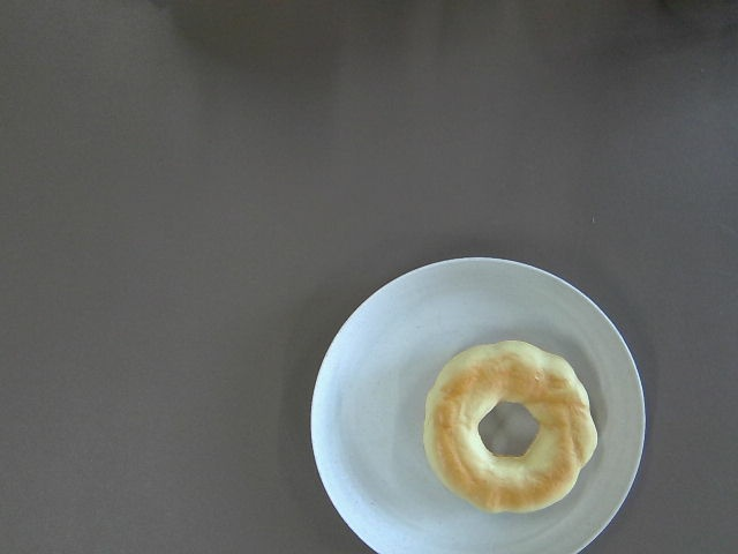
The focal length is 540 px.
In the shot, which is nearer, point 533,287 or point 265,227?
point 533,287

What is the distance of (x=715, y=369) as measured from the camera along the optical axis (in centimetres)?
32.7

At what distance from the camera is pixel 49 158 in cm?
33.5

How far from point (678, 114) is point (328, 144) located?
0.699ft

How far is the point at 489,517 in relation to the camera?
1.060ft

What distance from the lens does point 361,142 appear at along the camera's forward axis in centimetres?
32.9

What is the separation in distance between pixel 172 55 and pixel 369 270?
0.591 feet

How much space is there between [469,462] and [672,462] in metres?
0.134

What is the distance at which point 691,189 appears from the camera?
324 millimetres

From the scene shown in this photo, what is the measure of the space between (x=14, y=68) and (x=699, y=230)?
43.5cm

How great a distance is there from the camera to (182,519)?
33.7 centimetres

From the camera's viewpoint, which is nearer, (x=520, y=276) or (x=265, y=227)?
(x=520, y=276)

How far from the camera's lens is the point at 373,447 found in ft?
1.081

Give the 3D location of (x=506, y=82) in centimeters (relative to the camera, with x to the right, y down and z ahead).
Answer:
(8.3, -12.0, 32.6)

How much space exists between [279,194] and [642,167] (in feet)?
0.727

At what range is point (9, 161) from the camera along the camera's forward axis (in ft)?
1.100

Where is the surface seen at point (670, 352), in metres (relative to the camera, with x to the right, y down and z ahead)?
(0.184, 0.044, 0.327)

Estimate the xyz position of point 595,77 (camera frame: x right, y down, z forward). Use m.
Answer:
(0.137, -0.122, 0.324)

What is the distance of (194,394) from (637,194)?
0.298 m

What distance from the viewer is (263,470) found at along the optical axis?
1.103ft

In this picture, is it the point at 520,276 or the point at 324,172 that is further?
the point at 324,172
